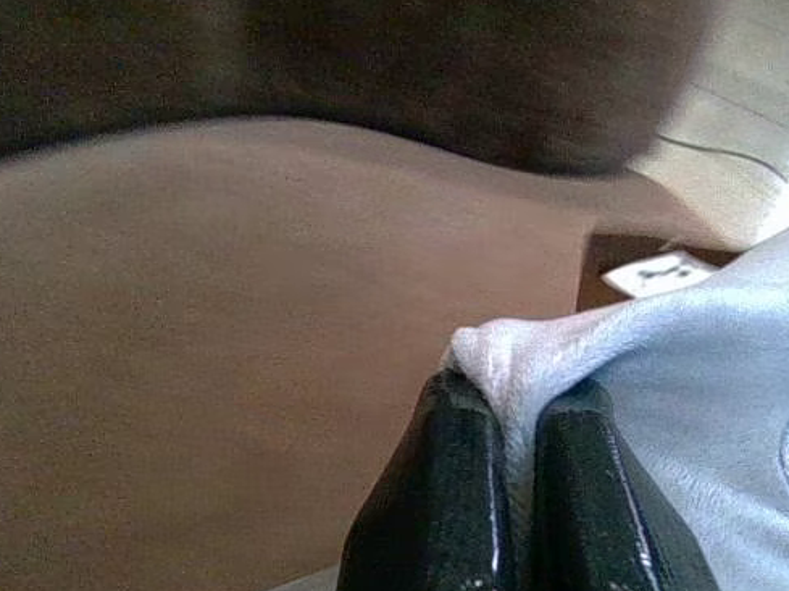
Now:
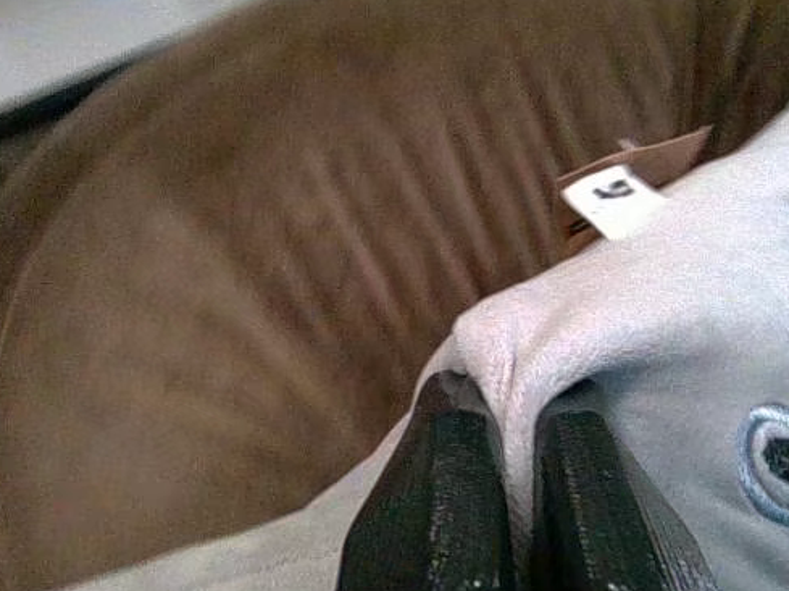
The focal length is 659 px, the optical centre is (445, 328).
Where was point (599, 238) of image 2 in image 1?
moved
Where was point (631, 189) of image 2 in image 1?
moved
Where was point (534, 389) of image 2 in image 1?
moved
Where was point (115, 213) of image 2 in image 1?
out of view
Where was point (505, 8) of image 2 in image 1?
out of view
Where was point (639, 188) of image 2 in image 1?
moved
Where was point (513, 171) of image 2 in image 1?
out of view
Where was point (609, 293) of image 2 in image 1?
moved
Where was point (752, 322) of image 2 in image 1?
moved
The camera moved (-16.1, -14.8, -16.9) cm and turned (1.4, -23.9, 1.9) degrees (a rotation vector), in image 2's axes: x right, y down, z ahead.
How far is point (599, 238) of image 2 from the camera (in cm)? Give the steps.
In image 1: it moved, so can't triangulate
Depth ~ 14.7 cm
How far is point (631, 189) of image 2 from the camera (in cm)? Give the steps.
In image 1: it moved, so can't triangulate
Depth ~ 15.5 cm
